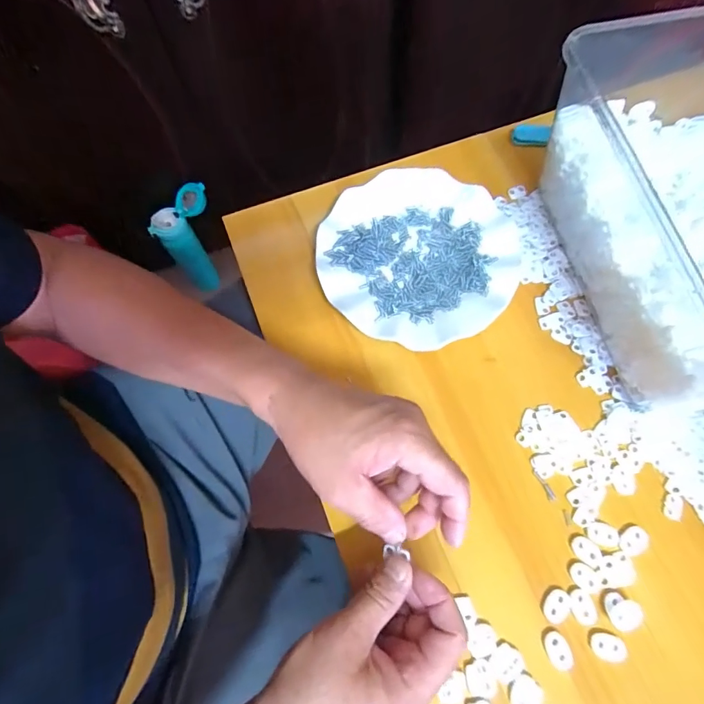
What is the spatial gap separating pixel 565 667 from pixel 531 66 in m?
0.993

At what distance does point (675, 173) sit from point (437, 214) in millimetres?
212

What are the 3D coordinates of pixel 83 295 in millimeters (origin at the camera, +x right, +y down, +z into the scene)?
(-192, -40, 318)

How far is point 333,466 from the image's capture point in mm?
259

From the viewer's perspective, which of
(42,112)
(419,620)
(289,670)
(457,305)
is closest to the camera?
(289,670)

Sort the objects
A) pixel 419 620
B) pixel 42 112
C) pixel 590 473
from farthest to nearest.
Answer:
pixel 42 112 → pixel 590 473 → pixel 419 620

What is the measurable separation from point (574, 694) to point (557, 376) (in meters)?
0.232

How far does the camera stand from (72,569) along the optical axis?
26.7 centimetres

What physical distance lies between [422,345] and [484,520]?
0.150 meters

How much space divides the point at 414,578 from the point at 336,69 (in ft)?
2.549

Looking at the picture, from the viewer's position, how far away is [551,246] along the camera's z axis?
1.380 feet

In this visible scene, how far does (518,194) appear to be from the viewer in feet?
1.473

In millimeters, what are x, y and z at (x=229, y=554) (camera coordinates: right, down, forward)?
(-118, 195, 420)

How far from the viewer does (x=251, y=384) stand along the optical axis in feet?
0.904

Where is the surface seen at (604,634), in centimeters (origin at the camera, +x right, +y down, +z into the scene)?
(18.0, 20.2, 30.5)

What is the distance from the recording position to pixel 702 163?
0.405 m

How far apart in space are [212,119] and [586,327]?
0.689m

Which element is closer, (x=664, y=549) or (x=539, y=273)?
(x=664, y=549)

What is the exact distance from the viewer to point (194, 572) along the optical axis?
1.309 ft

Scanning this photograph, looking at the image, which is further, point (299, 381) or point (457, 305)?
point (457, 305)

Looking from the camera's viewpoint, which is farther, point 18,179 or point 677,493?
point 18,179

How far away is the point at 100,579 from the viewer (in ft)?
0.917

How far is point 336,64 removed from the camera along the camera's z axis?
736 mm
